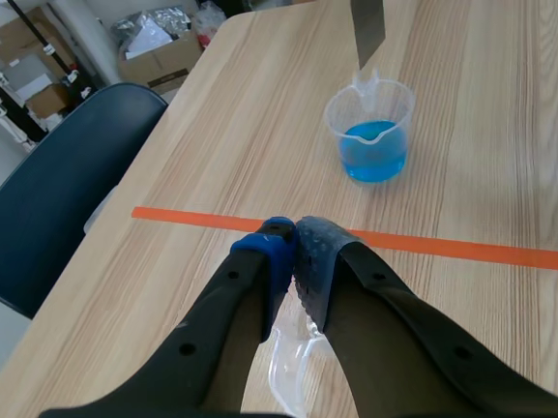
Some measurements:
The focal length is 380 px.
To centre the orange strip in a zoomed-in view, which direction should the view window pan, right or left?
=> right
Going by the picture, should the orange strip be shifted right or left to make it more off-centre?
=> right
